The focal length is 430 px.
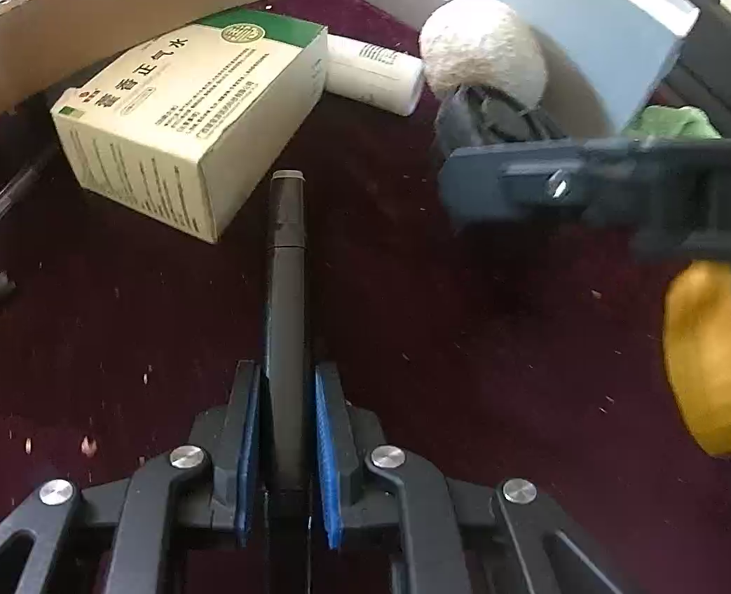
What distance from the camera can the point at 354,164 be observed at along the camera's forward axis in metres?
0.182

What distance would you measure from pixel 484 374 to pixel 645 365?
0.090m

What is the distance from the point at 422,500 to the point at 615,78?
0.220 metres

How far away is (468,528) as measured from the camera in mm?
71

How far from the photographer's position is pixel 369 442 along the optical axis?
0.091m

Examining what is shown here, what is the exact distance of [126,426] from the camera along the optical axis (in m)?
0.115

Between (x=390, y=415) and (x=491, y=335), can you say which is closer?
(x=390, y=415)

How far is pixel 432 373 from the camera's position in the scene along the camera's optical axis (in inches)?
5.75

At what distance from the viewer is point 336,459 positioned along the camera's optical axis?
0.082m

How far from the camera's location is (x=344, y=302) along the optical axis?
0.151 metres

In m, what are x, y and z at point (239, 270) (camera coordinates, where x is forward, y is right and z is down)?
(0.148, -0.044, -0.009)

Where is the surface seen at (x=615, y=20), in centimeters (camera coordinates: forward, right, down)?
(15.6, 13.4, -13.0)

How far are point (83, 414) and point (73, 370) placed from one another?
16mm

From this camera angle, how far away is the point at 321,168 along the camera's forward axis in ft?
0.581

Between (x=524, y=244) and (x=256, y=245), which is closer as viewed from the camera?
(x=256, y=245)

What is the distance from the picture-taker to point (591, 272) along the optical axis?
0.184 meters

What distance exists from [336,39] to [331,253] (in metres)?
0.116

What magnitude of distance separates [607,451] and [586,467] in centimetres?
1.3

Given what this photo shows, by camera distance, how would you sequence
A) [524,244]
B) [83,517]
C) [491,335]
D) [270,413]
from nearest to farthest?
1. [83,517]
2. [270,413]
3. [491,335]
4. [524,244]

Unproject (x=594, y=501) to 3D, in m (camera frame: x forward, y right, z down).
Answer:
(0.136, 0.091, 0.078)

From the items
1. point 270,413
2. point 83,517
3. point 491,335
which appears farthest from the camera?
point 491,335

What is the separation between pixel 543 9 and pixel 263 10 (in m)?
0.180

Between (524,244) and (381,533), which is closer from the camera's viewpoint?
(381,533)
